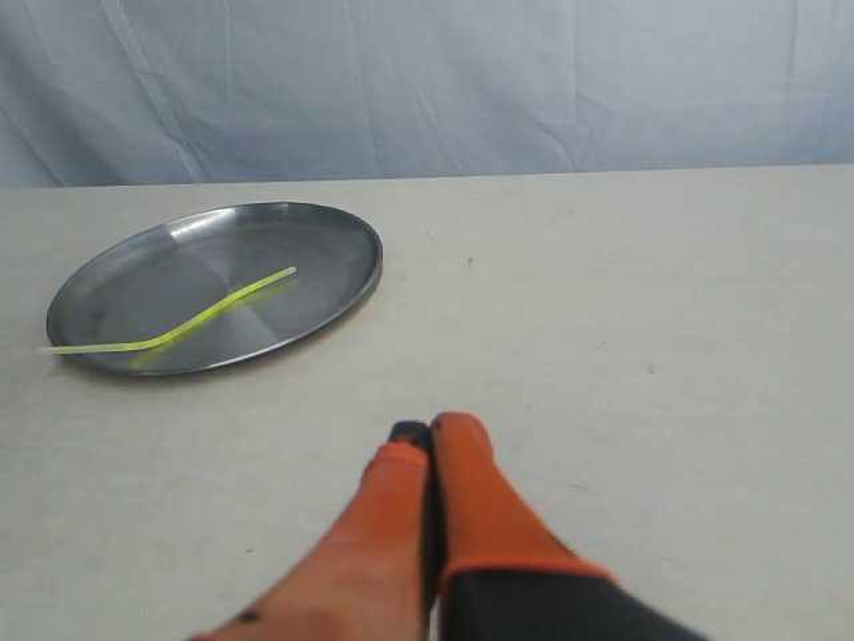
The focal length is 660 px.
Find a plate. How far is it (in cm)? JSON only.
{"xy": [164, 274], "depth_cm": 57.4}
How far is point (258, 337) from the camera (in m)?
0.481
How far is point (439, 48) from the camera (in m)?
0.761
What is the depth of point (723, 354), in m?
0.424
